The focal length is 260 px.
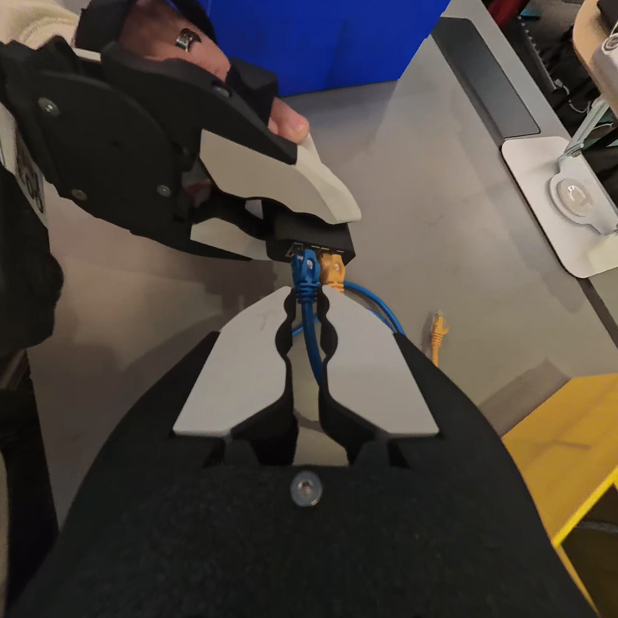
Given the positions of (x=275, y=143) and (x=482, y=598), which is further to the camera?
(x=275, y=143)

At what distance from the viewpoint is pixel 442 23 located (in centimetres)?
44.3

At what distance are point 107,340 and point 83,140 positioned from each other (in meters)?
0.148

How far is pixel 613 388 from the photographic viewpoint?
0.238m

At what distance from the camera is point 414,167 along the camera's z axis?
0.333 metres

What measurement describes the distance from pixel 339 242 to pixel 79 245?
0.218 meters

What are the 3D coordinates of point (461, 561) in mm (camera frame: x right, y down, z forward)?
(24, 40, 41)

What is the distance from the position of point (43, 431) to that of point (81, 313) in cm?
8.4

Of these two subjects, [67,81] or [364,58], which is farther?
[364,58]

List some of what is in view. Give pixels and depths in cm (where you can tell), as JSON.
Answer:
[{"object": "grey bench", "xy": [435, 167], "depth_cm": 34.3}, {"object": "yellow cord", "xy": [332, 271]}, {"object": "black switch", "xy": [311, 239], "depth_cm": 14.0}, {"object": "blue cord", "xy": [305, 272]}]

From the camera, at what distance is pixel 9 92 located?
92 millimetres

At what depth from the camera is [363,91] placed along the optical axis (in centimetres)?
34.9

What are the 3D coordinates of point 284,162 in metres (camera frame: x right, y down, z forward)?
(-0.011, -0.066, 0.118)

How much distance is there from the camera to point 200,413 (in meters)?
0.067

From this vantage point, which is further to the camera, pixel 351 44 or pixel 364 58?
pixel 364 58

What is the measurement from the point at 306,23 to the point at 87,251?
285 millimetres

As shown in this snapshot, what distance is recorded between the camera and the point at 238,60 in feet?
0.365

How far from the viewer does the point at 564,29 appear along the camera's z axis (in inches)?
84.00
